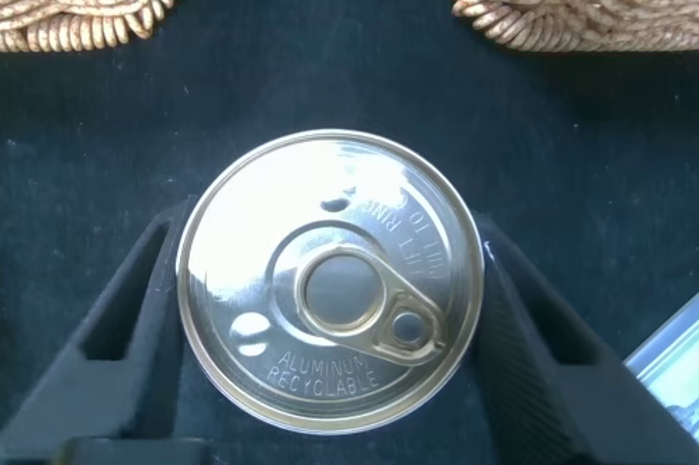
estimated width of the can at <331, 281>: 7 cm
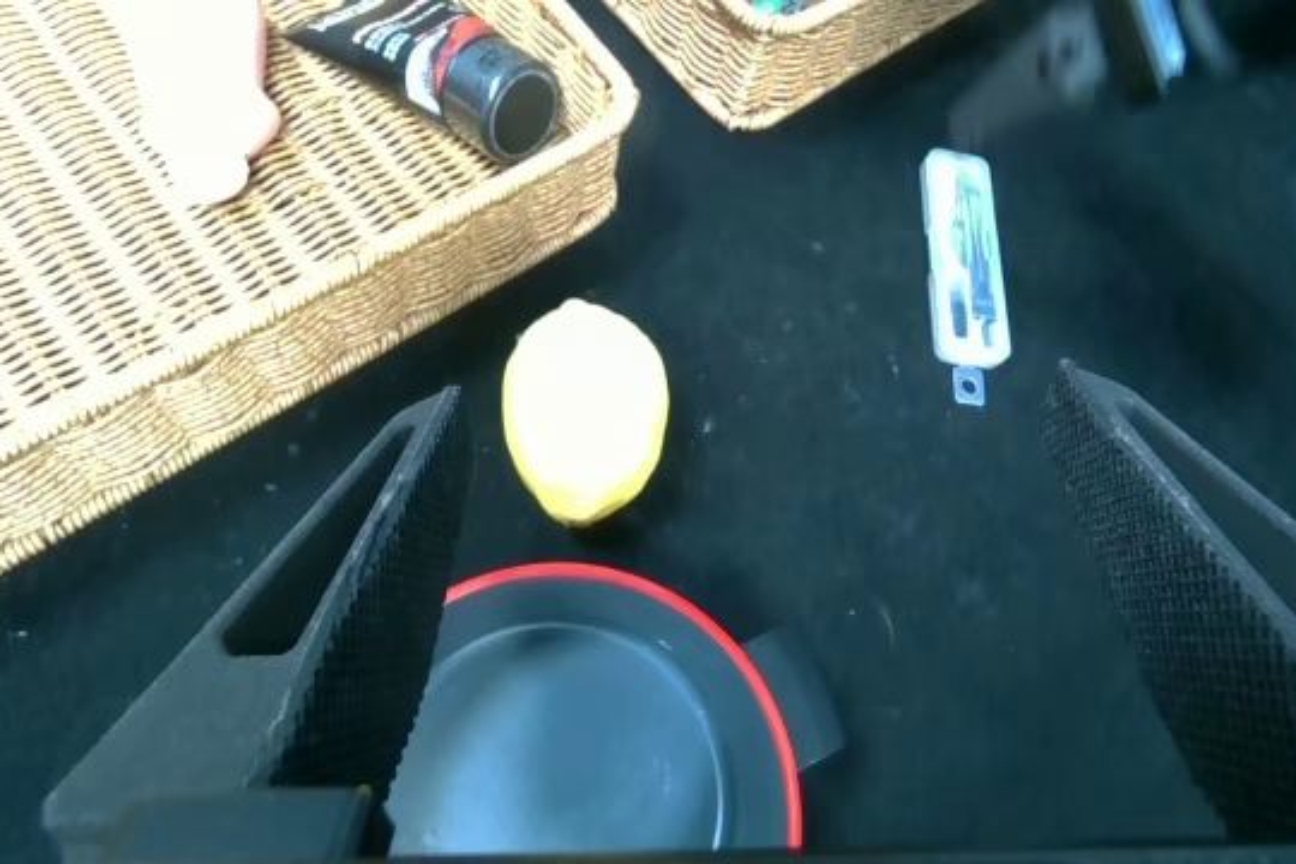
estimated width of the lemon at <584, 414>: 6 cm
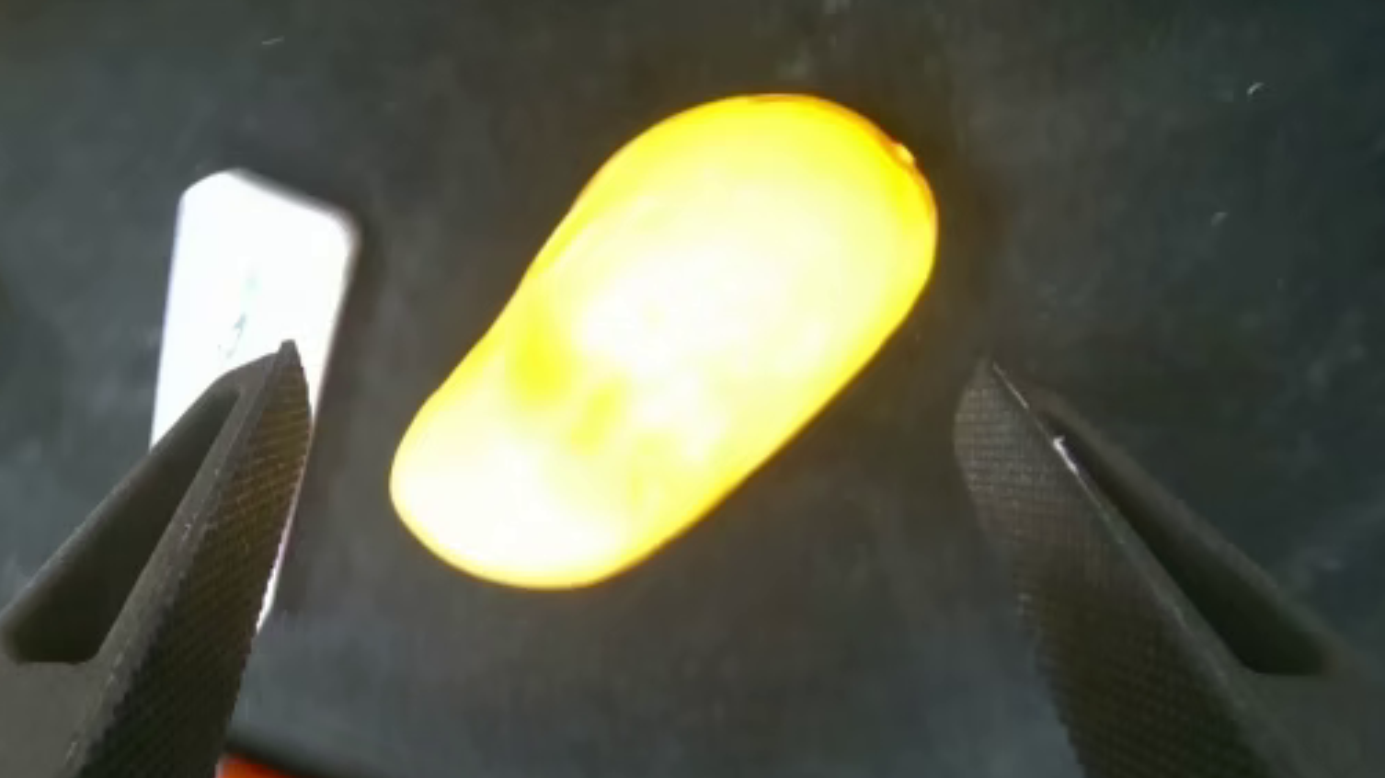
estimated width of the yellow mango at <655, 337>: 5 cm
